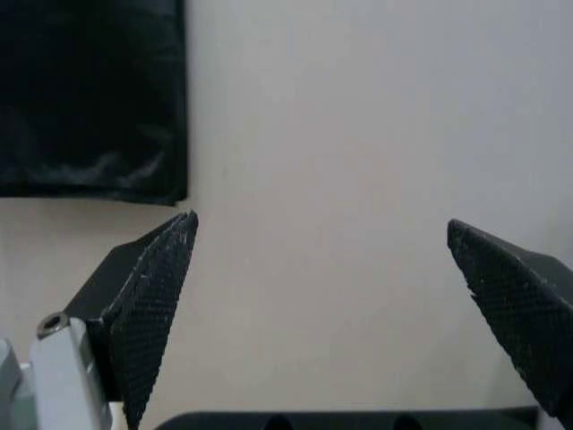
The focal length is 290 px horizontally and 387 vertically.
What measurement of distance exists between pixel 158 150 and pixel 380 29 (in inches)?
15.86

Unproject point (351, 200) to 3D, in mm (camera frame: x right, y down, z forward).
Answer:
(122, -24, 538)

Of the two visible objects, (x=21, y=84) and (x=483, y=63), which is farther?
(x=483, y=63)

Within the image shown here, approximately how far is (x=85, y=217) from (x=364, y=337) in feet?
1.751

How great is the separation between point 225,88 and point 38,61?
25.8 centimetres

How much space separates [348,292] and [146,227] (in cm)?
37.8

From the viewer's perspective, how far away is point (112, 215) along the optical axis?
0.486 metres

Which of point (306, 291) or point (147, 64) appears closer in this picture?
point (147, 64)

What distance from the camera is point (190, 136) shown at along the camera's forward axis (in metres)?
0.485

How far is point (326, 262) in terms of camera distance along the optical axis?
1.794 ft

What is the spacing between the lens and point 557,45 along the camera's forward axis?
1.815 ft

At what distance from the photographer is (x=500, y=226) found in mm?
588

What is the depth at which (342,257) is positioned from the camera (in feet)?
1.804

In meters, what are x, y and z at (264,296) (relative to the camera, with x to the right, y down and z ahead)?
(-0.039, 0.109, 0.540)

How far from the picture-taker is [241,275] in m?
0.528

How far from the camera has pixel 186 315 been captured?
52.6 cm

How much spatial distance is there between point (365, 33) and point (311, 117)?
14.4 cm

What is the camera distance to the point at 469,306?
0.602 meters

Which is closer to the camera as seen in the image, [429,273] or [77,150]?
[77,150]

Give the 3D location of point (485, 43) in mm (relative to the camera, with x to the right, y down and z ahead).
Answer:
(370, -242, 533)

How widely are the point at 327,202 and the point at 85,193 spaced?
39.0 cm
